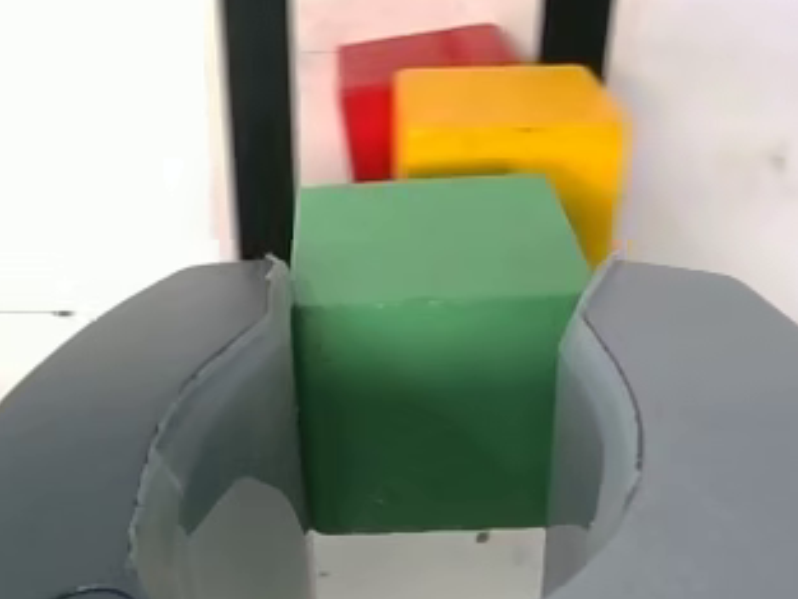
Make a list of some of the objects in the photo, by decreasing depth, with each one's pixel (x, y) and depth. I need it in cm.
red cube: [368, 70]; 23.0 cm
yellow cube: [557, 123]; 18.0 cm

